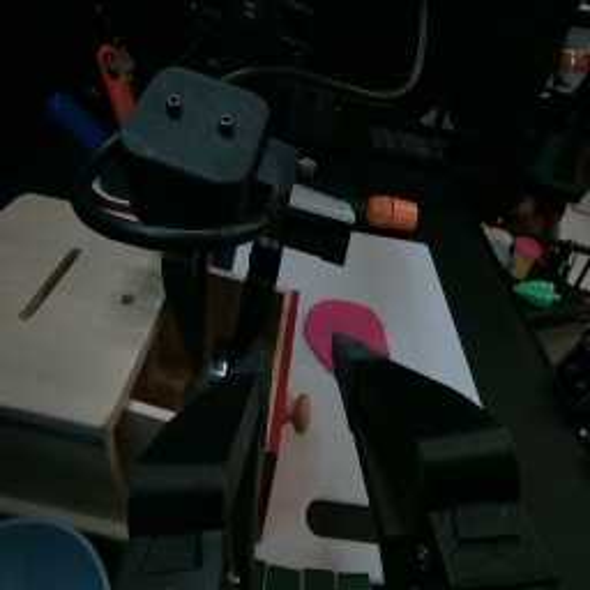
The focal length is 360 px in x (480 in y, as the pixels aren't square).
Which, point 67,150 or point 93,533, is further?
point 67,150

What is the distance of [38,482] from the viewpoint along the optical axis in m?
0.216

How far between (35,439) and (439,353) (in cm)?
34.4

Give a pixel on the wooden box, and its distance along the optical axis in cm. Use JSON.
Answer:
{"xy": [81, 300], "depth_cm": 21.7}

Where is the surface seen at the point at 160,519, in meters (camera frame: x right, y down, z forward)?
(-0.027, 0.032, 0.069)

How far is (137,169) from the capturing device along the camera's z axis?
15.7cm

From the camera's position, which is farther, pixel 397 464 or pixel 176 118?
pixel 176 118

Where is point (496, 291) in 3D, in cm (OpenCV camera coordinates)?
(25.9, -0.9, 46.3)

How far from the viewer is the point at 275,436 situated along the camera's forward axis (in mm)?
199

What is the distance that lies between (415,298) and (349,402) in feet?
1.066

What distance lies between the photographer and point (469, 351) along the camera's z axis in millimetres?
387

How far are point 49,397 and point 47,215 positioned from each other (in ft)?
0.435

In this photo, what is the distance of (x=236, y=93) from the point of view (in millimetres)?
175

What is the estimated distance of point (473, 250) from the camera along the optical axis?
20.31 inches

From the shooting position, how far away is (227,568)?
70 millimetres

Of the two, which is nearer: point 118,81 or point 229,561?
point 229,561

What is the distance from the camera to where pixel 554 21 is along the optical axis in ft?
2.238

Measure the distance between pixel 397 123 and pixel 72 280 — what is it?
2.235ft
